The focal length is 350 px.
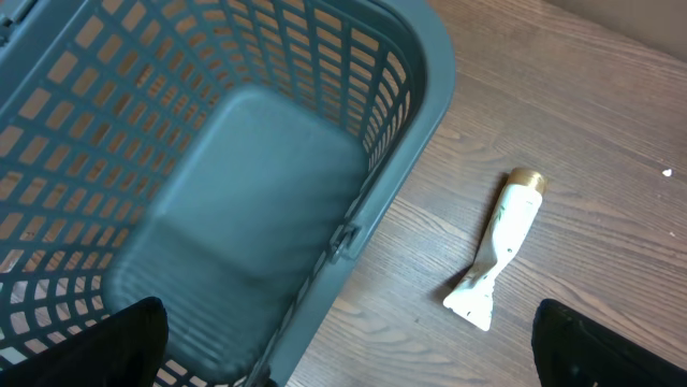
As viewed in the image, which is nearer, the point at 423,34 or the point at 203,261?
the point at 423,34

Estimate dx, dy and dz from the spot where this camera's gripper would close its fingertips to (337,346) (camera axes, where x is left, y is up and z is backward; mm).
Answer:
(10, -166, -364)

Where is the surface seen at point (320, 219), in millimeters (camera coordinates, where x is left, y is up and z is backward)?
(34, -34, -474)

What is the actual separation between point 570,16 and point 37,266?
758 mm

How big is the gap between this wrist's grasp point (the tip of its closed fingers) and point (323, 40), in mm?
279

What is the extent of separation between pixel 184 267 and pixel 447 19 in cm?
52.3

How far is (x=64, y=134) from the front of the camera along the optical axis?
0.31 metres

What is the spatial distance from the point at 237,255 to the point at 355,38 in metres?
0.32

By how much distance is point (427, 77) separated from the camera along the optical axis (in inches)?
8.53

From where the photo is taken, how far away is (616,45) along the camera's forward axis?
0.51 m

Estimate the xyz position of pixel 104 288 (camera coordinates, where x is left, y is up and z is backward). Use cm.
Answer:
(31.2, -12.1, -44.6)

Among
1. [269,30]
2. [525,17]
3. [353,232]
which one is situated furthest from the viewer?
[525,17]

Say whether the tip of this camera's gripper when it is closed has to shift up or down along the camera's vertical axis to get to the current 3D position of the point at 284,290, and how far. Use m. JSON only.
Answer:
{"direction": "down", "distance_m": 0.093}

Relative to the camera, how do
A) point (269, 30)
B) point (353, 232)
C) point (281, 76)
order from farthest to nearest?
point (281, 76) > point (269, 30) > point (353, 232)

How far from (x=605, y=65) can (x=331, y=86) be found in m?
0.42

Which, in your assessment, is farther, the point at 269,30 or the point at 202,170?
the point at 202,170

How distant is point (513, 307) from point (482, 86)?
0.31 metres

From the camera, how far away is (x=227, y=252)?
1.544 ft

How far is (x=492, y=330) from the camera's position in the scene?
0.46 metres

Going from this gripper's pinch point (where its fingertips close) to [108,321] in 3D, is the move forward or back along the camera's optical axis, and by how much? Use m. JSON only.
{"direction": "back", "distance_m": 0.019}

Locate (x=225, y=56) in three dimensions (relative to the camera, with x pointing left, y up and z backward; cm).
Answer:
(14.8, 17.1, -43.0)

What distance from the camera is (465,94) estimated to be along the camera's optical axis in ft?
1.67

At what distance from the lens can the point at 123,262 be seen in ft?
1.52

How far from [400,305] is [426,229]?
0.11 metres

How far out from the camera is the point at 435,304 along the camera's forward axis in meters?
0.46

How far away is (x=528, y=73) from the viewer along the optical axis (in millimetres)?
511
